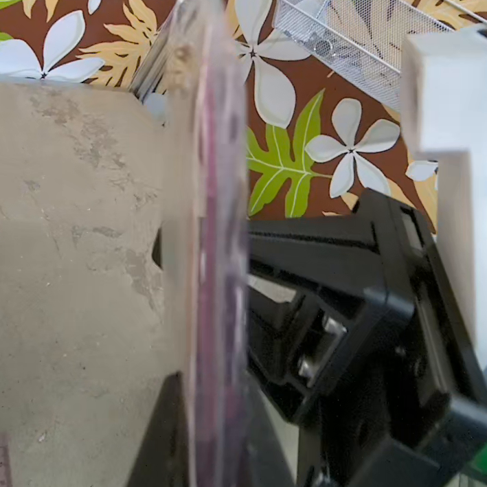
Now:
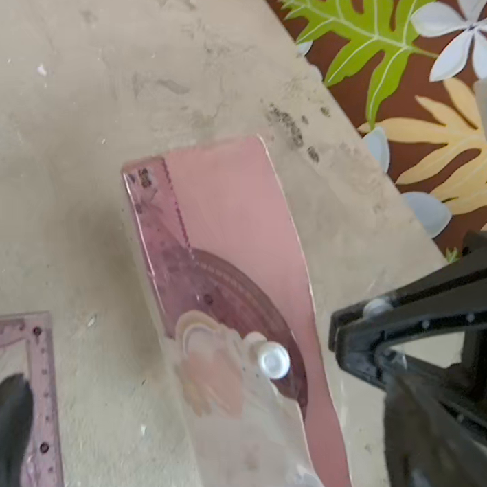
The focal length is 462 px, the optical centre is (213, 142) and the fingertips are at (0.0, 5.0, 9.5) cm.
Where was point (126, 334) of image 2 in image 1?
[73, 445]
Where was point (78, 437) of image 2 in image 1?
out of view
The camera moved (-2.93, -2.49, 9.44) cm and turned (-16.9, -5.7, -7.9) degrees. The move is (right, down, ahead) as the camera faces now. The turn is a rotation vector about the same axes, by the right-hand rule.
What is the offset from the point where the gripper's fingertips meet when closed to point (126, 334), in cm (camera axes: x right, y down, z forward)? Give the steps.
In image 1: (73, 445)
Lens distortion: small, but non-square pixels can throw off triangulation
Estimated depth ~ 27.2 cm
Right of the camera ~ -5.2 cm
Down from the camera ~ 10.6 cm
Offset = (right, down, depth) - fingertips = (-5.2, 10.6, 27.2) - (0.0, 5.0, 9.5) = (-5.2, 5.6, 17.7) cm
If I closed now, would that point be between the fingertips? no
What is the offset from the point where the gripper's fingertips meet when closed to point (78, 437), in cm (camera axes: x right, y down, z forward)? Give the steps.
In image 1: out of view, so can't triangulate
Estimated depth ~ 22.9 cm
Right of the camera ~ -6.7 cm
Down from the camera ~ 13.7 cm
Offset = (right, down, depth) - fingertips = (-6.7, 13.7, 22.9) - (0.0, 5.0, 9.5) = (-6.7, 8.7, 13.4) cm
If I closed now, would that point be between the fingertips? no
